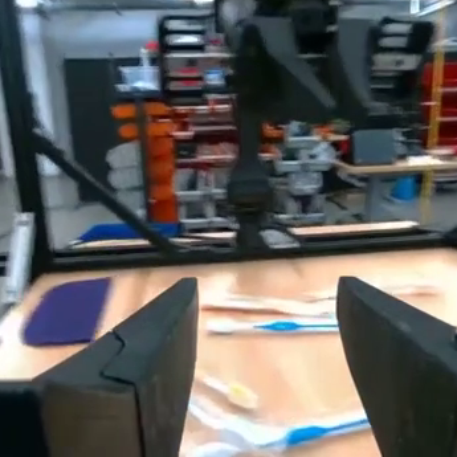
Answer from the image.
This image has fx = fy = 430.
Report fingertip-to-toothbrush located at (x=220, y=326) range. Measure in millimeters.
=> 430
